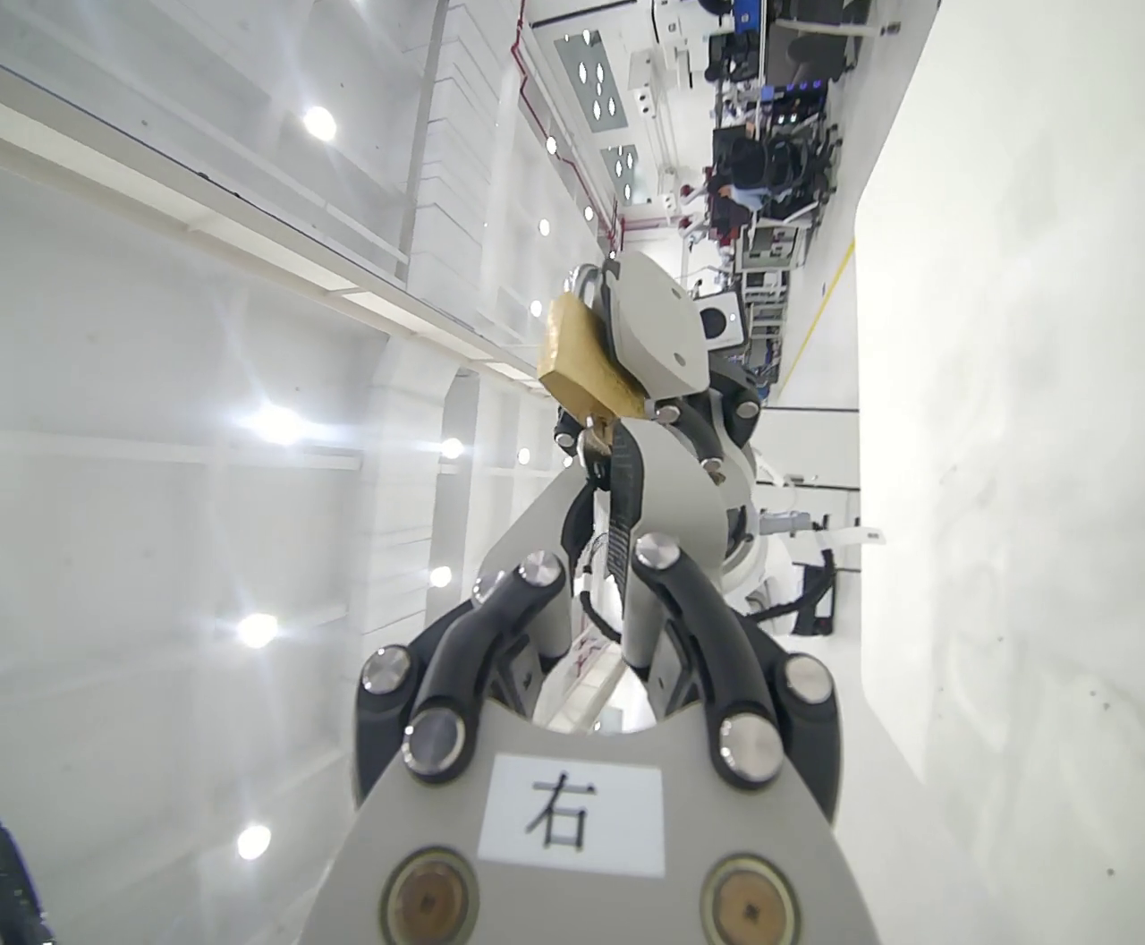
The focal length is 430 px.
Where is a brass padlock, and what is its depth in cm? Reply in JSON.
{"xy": [579, 361], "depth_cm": 16.3}
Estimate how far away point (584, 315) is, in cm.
17.0
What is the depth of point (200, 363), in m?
2.688
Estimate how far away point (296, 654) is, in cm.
337.7
